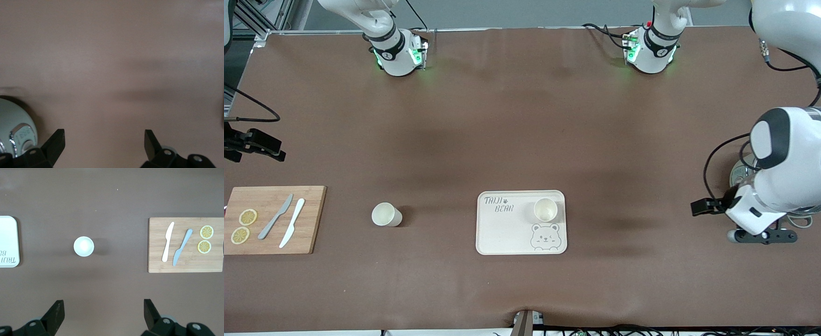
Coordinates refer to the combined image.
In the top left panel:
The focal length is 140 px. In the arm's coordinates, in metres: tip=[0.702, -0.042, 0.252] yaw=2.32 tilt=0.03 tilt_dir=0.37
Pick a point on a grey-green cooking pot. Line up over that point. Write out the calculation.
Grey-green cooking pot: pixel (15, 129)
Where the gripper would land: (110, 96)
Error right in the image ≈ -0.239 m
Error up in the image ≈ -0.065 m
Image right, in the arm's axes = (cos(yaw), sin(yaw)) = (cos(2.32), sin(2.32)) = (-0.681, 0.732)
Image up, in the arm's axes = (-sin(yaw), cos(yaw)) = (-0.732, -0.681)
Move = error right * image right + error up * image up = -0.239 * (-0.681, 0.732) + (-0.065) * (-0.732, -0.681) = (0.210, -0.131) m
Target = tip + move = (0.702, -0.042) + (0.210, -0.131) = (0.912, -0.173) m
Distance to move = sqrt(0.210^2 + (-0.131)^2) = 0.248 m
Lined up before the move (within 0.02 m)? 0.248 >= 0.02, so no
